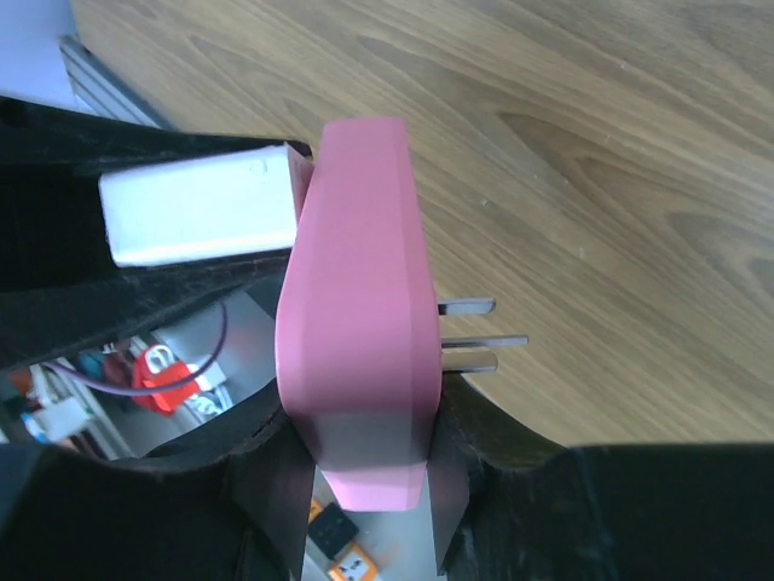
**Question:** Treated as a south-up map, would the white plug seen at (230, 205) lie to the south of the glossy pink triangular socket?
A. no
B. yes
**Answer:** B

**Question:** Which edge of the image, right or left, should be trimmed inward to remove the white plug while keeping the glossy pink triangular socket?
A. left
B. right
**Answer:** A

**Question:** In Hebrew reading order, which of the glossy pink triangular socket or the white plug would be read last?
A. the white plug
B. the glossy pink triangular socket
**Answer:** A

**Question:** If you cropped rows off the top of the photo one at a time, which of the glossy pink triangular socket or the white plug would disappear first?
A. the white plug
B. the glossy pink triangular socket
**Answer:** A

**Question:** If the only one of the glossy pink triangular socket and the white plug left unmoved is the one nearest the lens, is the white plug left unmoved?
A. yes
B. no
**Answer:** B

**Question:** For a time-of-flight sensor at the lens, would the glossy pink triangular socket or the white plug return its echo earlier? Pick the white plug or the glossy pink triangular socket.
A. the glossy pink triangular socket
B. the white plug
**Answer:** A

